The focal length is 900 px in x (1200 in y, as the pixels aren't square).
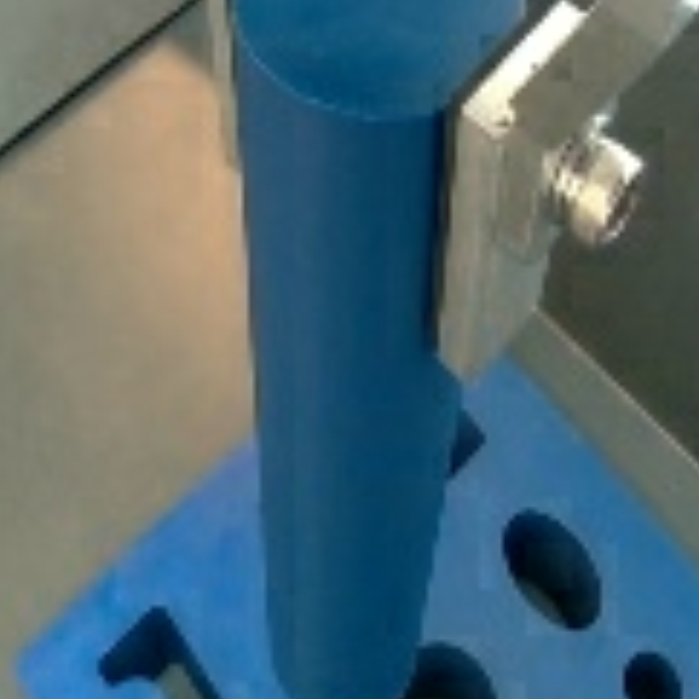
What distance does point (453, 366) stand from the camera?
134mm

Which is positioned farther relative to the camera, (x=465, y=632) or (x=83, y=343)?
(x=83, y=343)

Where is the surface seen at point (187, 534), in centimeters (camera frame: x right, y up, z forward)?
(-6.7, -5.8, 37.0)

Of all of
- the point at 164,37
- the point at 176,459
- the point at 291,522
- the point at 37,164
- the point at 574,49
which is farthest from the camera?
the point at 164,37

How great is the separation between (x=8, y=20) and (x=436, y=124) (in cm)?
48.9

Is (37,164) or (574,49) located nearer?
(574,49)

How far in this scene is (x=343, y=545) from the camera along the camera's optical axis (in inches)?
6.50

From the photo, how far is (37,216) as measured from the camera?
1.676ft

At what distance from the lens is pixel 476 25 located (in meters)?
0.118

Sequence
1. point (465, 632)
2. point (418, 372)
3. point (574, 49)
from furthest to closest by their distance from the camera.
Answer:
point (465, 632), point (418, 372), point (574, 49)

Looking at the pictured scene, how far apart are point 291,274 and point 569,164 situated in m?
0.042

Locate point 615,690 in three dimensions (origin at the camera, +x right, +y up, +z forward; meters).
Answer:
(0.102, -0.099, 0.345)

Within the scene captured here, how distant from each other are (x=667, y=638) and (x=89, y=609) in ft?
0.753

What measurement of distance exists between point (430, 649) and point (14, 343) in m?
0.256

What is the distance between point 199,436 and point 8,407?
10.0 cm

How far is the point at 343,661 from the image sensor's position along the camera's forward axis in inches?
7.53

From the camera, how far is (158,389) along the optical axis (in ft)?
1.510

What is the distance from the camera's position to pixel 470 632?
0.354 meters

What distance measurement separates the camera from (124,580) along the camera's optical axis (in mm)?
361

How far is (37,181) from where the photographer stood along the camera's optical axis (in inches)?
20.59

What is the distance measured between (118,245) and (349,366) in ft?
1.281

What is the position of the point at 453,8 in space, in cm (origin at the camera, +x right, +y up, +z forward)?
(1.3, 3.3, 11.9)
